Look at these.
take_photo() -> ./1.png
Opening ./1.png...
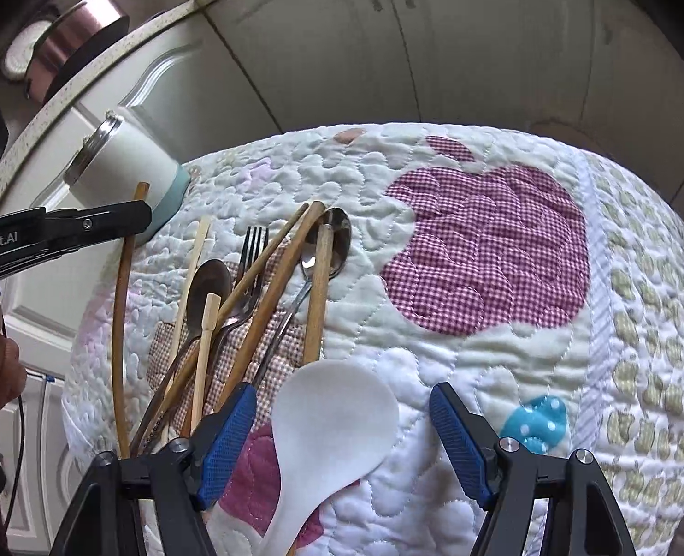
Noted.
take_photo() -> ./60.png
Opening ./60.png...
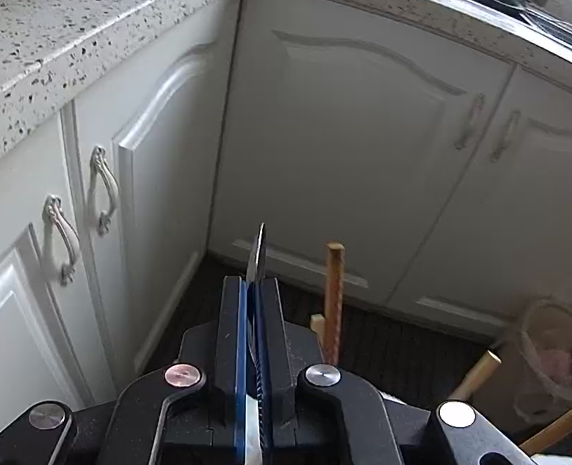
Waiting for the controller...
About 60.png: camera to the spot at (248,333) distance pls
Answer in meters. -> 0.106
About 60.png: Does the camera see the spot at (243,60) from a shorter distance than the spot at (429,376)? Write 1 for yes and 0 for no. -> 1
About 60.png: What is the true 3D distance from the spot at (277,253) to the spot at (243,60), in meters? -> 0.464
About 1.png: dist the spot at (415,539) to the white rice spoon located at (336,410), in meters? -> 0.073
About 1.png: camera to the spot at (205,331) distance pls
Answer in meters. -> 0.147
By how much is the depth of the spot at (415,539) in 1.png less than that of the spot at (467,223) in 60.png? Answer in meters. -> 0.737
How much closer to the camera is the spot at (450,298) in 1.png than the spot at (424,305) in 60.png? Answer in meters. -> 0.872
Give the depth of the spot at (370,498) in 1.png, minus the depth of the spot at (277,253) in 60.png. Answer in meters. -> -0.907
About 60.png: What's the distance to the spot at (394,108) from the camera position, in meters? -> 0.692
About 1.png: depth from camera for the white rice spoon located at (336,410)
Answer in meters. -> 0.112
